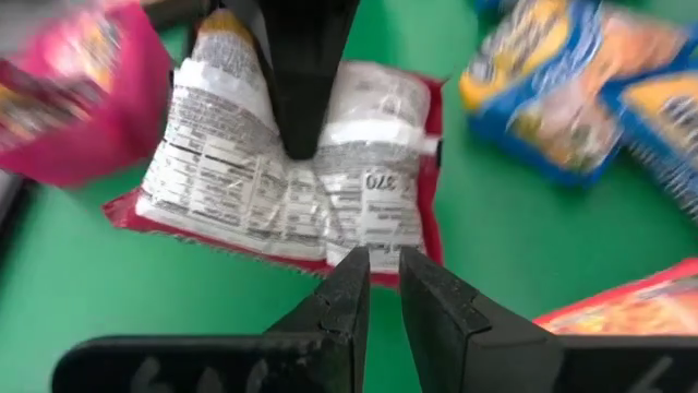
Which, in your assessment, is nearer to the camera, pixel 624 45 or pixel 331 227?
pixel 331 227

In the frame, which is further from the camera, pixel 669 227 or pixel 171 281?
pixel 171 281

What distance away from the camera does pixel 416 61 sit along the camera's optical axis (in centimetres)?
30.1

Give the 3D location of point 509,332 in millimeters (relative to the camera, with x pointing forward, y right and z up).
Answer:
(58, 26, -22)

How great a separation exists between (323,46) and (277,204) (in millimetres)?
69

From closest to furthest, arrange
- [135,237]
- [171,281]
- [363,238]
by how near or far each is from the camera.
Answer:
1. [363,238]
2. [171,281]
3. [135,237]

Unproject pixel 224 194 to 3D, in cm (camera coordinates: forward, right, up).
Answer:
(13.2, -4.8, 0.2)

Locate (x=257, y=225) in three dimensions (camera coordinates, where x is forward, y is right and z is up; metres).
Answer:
(0.134, -0.036, -0.010)

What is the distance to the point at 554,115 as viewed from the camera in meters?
0.203

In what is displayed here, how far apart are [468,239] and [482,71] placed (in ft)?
0.364

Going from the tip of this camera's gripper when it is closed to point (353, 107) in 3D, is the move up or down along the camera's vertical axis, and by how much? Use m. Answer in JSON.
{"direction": "up", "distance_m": 0.058}

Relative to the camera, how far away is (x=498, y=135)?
0.737 ft

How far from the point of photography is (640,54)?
0.209 metres

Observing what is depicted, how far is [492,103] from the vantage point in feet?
0.711

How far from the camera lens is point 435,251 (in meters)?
0.156

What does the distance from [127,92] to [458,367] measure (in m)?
0.326

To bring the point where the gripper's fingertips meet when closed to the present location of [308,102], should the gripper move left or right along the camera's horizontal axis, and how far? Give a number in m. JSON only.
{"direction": "left", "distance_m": 0.028}

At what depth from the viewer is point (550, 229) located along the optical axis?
0.202 meters

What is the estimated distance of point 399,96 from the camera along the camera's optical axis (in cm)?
14.9

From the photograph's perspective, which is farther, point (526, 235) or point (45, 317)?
point (45, 317)

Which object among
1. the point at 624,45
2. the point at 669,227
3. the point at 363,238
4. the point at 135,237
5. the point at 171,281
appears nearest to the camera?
the point at 363,238

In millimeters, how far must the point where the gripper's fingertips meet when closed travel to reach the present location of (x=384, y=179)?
44

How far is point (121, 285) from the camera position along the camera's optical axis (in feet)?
0.852

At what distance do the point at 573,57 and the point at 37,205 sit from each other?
0.460 metres

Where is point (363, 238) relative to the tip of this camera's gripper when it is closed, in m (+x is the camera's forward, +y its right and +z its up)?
(0.026, -0.006, 0.004)

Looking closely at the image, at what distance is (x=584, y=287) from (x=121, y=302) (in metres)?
0.296

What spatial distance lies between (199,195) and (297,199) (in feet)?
0.121
